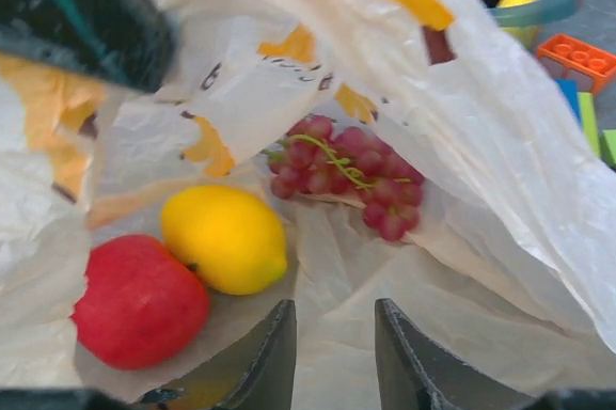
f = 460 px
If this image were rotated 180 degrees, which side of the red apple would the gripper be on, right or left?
left

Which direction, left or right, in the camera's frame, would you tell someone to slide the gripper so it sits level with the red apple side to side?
left

